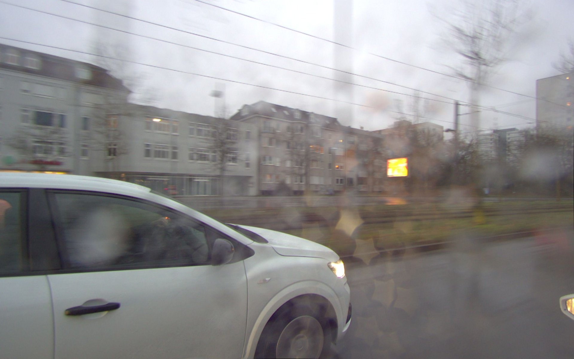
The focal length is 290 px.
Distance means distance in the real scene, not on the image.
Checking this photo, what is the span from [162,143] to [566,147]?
46289 millimetres

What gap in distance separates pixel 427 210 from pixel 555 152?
1055 inches

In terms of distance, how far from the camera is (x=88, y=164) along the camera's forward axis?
37223mm

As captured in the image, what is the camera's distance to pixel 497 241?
7.77m

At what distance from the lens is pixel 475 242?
7498 millimetres

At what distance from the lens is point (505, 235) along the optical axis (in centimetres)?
821

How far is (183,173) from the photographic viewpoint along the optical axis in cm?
3993

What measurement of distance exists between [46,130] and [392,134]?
55.2 meters

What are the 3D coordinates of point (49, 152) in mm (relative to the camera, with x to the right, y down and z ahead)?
(-30088, -3578, 36942)

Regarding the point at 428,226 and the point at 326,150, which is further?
the point at 326,150

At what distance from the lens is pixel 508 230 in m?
8.59

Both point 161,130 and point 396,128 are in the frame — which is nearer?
point 161,130

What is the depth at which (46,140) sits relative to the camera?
34.8 m

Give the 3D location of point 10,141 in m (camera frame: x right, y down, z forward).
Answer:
(-30.99, -4.31, 32.69)

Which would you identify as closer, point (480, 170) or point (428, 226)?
point (428, 226)

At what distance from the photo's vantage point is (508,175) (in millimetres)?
54341

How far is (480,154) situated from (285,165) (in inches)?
1711

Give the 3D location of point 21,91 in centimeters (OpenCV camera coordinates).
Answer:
(-3035, -982, 3341)

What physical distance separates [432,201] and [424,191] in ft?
81.0

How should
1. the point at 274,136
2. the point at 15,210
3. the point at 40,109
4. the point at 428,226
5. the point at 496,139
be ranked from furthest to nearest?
the point at 274,136, the point at 40,109, the point at 496,139, the point at 428,226, the point at 15,210

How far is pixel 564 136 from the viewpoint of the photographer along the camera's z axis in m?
31.5

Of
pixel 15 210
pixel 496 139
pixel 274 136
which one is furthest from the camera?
pixel 274 136

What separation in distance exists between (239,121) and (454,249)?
40.8 m
